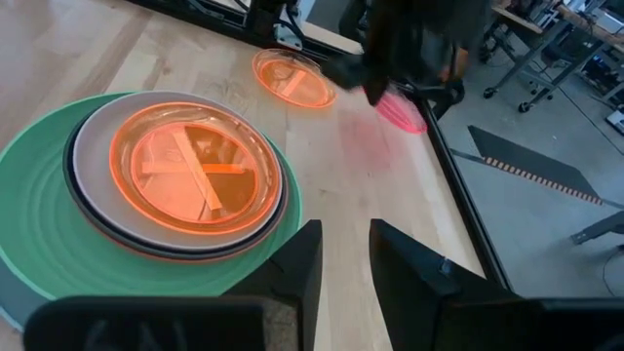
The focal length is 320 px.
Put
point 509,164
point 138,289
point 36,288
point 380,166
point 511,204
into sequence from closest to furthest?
point 36,288, point 138,289, point 380,166, point 511,204, point 509,164

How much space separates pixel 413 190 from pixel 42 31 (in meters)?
0.551

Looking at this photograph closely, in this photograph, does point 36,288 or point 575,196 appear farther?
point 575,196

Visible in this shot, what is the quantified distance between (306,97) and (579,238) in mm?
2775

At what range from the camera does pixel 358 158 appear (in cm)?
49.2

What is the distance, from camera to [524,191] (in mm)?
2507

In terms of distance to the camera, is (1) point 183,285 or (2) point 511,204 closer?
(1) point 183,285

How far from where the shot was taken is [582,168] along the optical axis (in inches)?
129.32

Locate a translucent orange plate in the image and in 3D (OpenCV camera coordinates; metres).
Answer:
(195, 175), at (-0.114, -0.002, 0.306)

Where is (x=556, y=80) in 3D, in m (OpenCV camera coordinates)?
(2.663, -1.063, 3.424)

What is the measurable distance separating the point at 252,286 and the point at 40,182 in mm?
292

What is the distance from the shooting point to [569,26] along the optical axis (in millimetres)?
3137

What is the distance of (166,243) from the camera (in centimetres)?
23.8

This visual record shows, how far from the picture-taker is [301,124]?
0.489 m

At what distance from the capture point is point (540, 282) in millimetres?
1906

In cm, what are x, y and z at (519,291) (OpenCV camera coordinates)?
(117.7, 64.8, 178.6)

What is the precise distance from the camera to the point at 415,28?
1.066 ft

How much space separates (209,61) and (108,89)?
15.9cm
